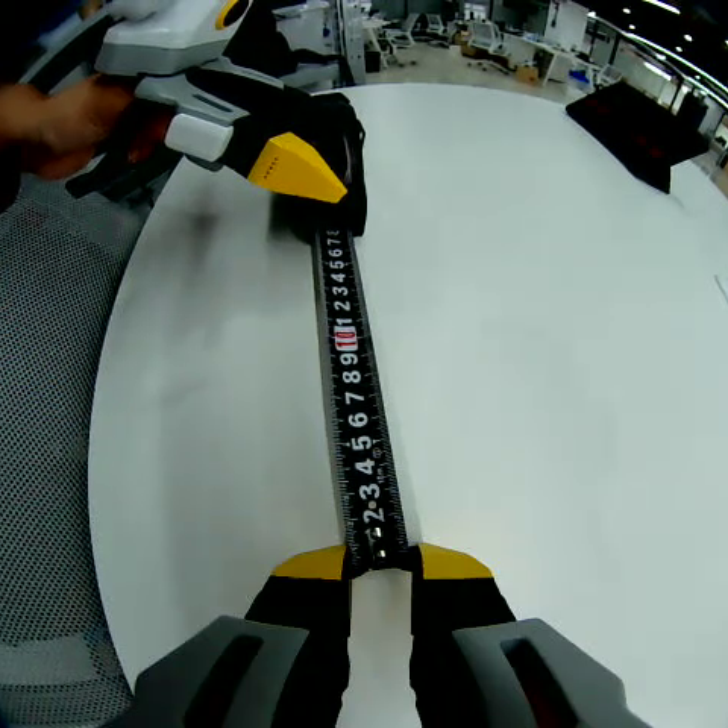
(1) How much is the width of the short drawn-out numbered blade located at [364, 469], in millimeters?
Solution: 21 mm.
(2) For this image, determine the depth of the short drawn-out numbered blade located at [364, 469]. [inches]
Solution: 4.6 in.
